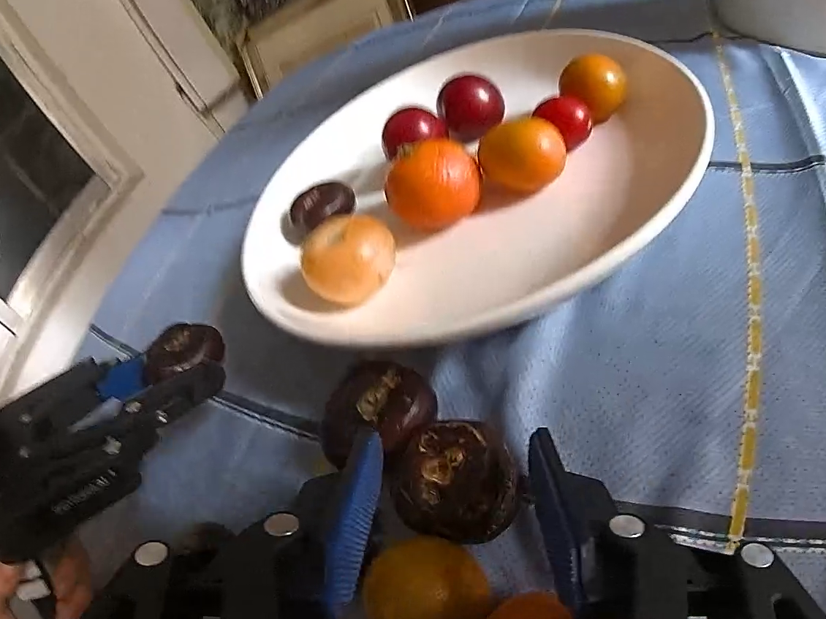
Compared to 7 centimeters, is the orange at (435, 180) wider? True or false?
False.
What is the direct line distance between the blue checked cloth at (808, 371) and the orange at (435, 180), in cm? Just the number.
16.7
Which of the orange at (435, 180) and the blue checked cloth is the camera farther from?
orange
